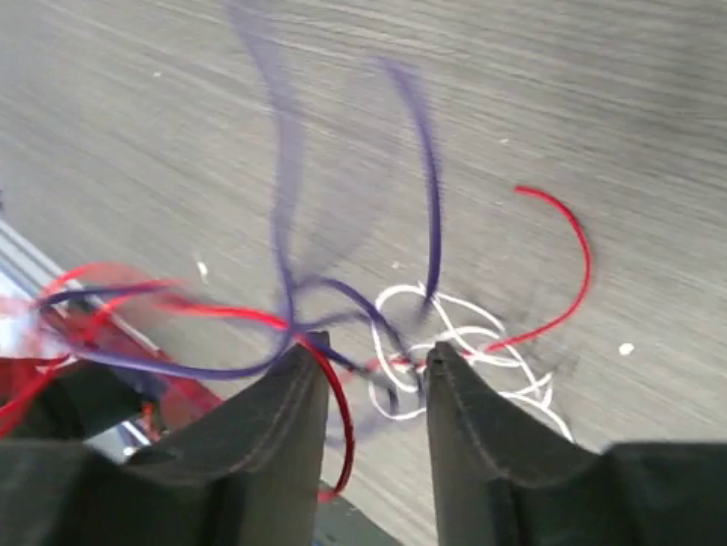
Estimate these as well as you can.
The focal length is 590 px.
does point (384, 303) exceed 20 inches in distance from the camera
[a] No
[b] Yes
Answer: a
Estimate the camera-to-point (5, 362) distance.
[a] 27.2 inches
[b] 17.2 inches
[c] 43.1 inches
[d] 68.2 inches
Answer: b
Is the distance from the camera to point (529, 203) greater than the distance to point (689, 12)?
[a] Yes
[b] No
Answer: a
